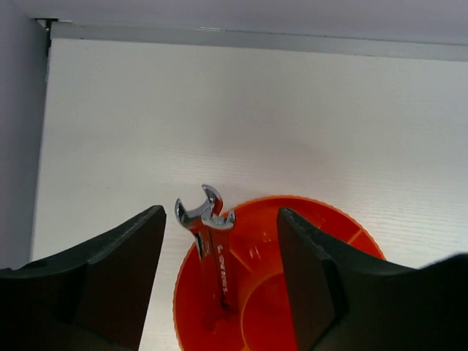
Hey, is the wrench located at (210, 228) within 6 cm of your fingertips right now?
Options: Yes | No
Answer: Yes
